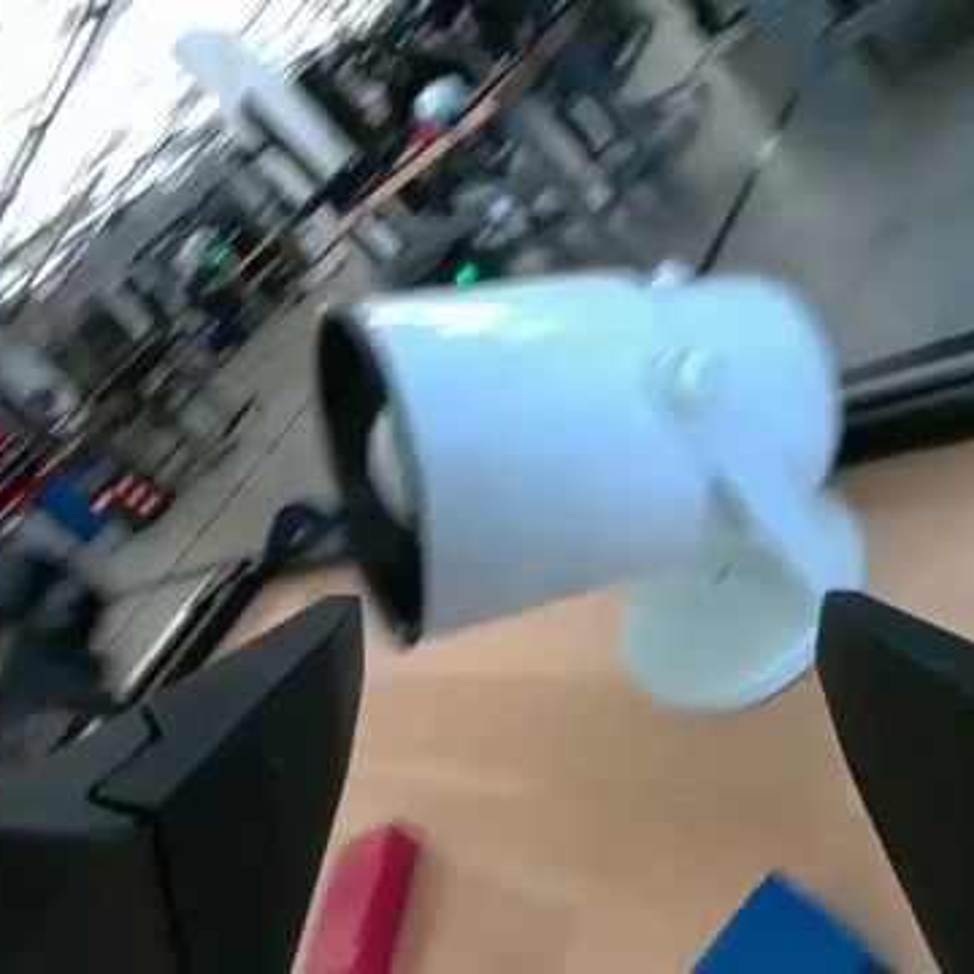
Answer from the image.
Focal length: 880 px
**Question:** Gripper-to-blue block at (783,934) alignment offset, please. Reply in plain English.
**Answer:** Lining up the fingers on the blue block at (783,934) means moving them 5.6 cm to the right and 13.0 cm down.

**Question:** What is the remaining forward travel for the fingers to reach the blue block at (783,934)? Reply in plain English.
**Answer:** Counting only the direction the gripper points, the blue block at (783,934) is ahead of the jaw tips by 7.2 cm.

